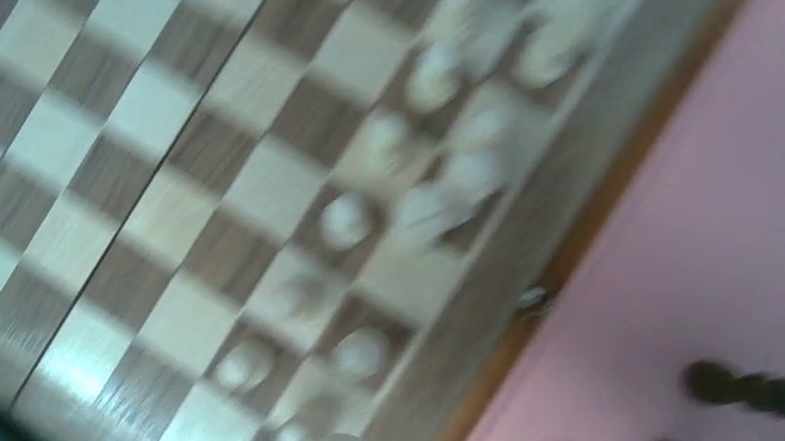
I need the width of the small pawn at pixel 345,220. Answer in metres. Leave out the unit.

0.021

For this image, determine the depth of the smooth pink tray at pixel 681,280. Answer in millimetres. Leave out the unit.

218

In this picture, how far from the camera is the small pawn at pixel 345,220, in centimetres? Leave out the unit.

20.7

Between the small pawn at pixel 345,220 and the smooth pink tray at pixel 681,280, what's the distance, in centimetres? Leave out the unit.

13.7

